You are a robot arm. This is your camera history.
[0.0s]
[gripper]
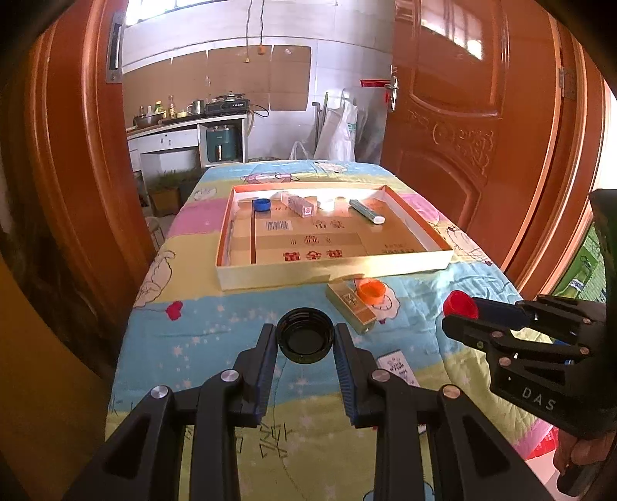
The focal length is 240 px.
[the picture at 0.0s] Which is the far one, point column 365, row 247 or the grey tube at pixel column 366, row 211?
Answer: the grey tube at pixel column 366, row 211
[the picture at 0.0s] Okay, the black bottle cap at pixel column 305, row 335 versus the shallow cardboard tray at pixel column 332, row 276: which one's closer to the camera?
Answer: the black bottle cap
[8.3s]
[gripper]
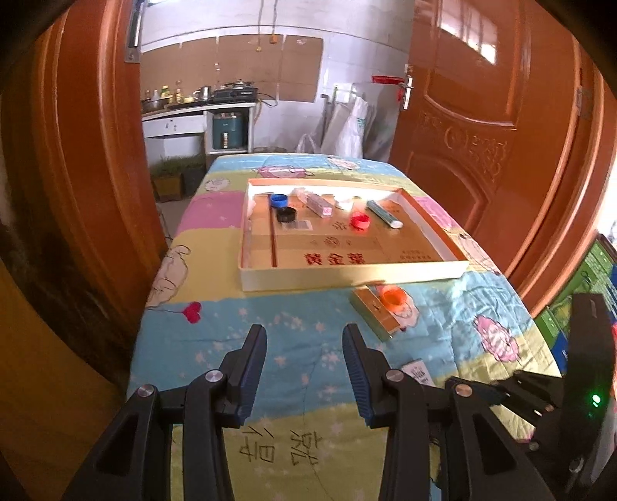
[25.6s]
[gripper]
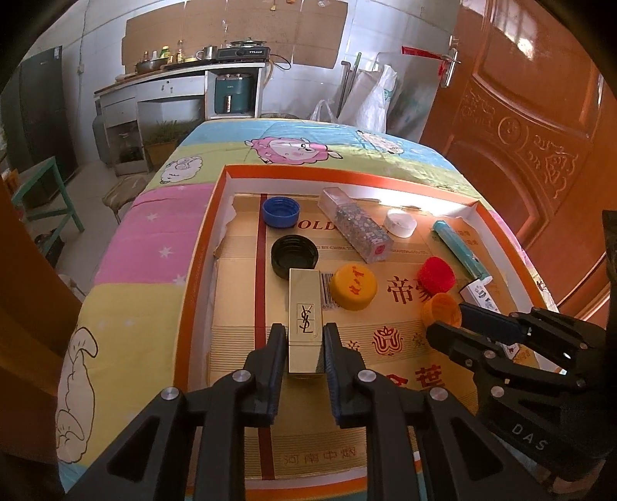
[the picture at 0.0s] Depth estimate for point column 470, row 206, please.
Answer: 604 mm
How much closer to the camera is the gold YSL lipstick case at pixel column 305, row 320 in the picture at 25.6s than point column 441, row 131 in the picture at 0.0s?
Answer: 523 mm
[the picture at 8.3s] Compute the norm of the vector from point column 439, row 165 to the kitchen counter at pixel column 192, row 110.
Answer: 1488 mm
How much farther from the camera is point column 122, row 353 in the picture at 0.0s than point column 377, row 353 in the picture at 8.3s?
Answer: 77 mm
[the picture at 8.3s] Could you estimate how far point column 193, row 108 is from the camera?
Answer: 1164 mm
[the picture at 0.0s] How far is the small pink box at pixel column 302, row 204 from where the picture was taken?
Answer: 357 mm
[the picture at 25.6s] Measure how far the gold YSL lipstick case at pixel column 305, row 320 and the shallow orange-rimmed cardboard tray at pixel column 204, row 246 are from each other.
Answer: 77 mm
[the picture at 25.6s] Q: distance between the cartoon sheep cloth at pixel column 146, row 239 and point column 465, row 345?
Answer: 239 mm
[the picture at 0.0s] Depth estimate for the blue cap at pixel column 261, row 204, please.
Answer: 374 mm
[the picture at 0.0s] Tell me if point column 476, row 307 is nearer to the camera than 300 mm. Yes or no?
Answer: yes
